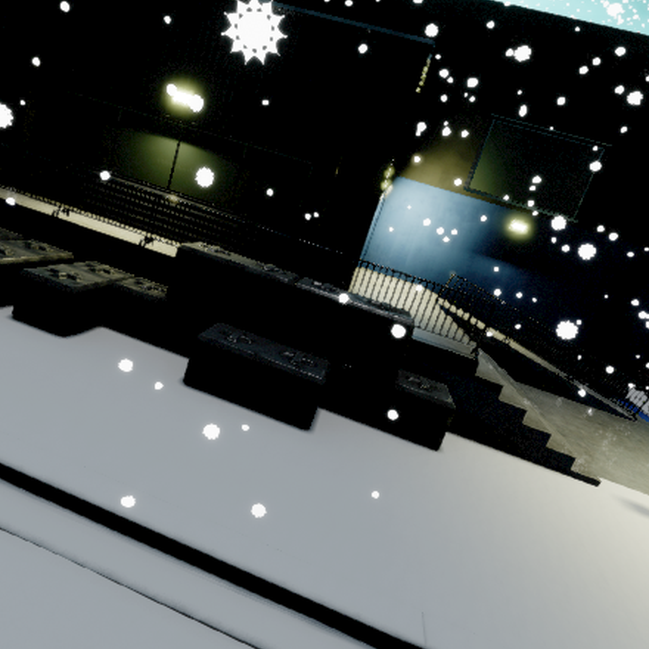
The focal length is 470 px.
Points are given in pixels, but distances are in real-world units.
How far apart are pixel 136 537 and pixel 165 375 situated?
3.15 meters

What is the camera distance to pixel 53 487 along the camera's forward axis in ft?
13.4

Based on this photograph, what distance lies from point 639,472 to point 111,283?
36.0 feet

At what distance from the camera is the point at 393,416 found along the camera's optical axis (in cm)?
671

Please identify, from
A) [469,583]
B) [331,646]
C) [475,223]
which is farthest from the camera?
[475,223]

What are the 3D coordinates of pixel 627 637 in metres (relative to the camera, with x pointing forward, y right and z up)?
(5.01, 2.88, -3.01)

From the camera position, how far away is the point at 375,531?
5.13 metres

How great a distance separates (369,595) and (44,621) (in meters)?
2.55

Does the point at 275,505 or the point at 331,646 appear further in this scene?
the point at 275,505

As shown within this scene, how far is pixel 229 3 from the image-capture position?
9099 millimetres

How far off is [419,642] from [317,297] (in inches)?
181

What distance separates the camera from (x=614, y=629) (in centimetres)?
507

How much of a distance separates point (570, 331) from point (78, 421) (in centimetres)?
498

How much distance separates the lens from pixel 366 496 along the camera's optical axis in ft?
18.8

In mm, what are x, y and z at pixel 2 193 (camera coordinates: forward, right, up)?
(9096, -6742, 2730)

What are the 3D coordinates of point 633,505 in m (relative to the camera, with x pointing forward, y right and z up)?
(8.32, 4.92, -2.89)

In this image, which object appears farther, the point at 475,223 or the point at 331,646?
the point at 475,223

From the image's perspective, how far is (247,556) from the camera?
13.4ft

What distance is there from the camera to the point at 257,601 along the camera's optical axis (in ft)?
13.1

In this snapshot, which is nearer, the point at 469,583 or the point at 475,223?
the point at 469,583

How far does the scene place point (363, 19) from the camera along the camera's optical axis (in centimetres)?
1611

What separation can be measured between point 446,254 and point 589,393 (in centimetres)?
633

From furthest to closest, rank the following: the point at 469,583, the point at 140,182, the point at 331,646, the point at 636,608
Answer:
1. the point at 140,182
2. the point at 636,608
3. the point at 469,583
4. the point at 331,646
